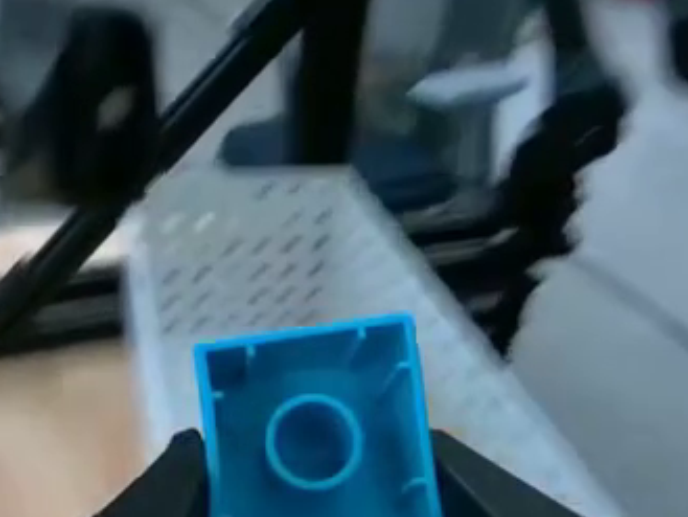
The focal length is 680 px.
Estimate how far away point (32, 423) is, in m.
0.405
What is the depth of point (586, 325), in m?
2.197
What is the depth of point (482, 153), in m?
1.371
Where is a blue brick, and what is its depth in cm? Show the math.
Location: (312, 444)
Opposite edges: (206, 462), (428, 430)
Apparent size = √((428 − 206)² + (462 − 430)²) = 224 px
True size ≈ 2.9 cm
Distance from the camera = focal length × true size / apparent size = 680 × 2.9 / 224 = 8.8 cm
